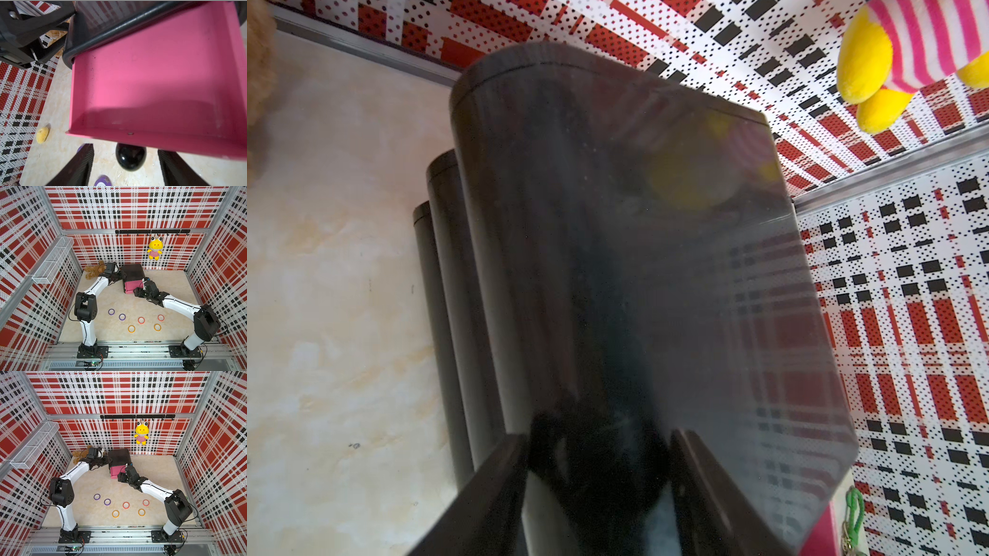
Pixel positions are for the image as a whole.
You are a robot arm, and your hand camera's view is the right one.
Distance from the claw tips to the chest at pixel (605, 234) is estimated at 0.063 m.
